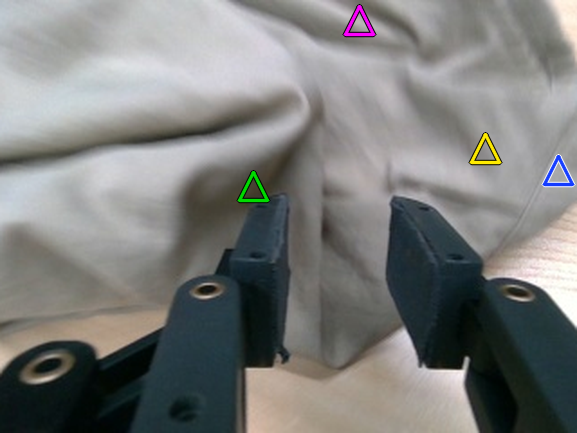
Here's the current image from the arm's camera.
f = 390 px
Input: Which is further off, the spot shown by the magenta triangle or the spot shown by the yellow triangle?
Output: The spot shown by the magenta triangle.
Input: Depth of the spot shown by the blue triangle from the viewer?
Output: 0.139 metres.
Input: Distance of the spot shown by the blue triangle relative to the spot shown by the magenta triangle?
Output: 0.105 metres.
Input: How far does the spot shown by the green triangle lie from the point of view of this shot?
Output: 0.140 metres.
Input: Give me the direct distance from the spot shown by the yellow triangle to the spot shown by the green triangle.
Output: 0.089 metres.
